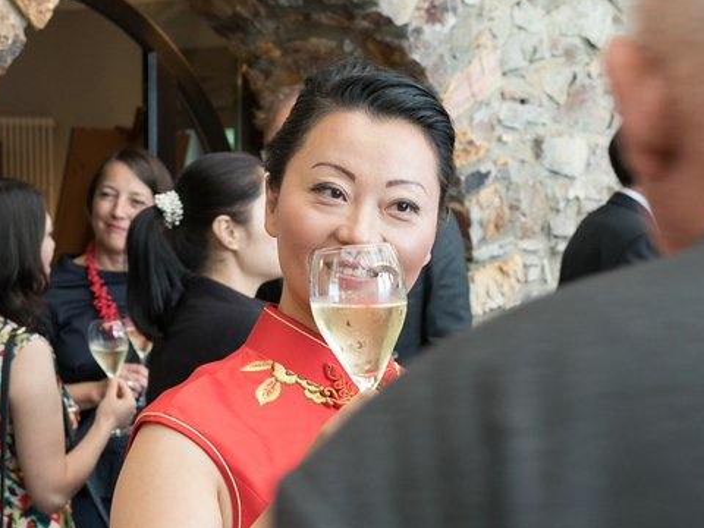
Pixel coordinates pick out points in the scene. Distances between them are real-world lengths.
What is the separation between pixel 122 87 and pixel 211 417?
251 inches

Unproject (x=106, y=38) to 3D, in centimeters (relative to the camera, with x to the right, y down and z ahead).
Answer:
(-146, -134, 754)

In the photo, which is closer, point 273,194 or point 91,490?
point 273,194

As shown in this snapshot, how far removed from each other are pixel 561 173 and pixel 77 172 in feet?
10.4

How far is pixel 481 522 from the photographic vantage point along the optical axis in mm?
560

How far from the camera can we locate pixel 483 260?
15.9ft

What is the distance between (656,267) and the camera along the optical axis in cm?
61

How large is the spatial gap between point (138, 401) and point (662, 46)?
121 inches

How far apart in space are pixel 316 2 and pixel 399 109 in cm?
302

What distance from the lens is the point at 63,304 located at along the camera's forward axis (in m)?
4.05

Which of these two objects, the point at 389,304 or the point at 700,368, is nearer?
the point at 700,368

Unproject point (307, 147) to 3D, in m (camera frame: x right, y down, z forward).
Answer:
(-0.06, -0.14, 1.56)

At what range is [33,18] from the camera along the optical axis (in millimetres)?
3391

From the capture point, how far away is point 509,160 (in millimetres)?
4963

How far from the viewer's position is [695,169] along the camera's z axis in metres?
0.67

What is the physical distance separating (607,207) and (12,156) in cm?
530

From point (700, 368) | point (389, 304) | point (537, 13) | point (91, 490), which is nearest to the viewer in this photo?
point (700, 368)

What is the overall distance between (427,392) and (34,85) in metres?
7.44

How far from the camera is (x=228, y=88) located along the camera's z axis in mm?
6094

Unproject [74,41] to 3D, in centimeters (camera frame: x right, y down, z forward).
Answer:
(-167, -134, 762)

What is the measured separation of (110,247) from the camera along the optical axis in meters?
4.21

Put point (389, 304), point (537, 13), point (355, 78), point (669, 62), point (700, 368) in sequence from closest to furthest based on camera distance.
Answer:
point (700, 368) < point (669, 62) < point (389, 304) < point (355, 78) < point (537, 13)

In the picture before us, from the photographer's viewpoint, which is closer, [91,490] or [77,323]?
[91,490]
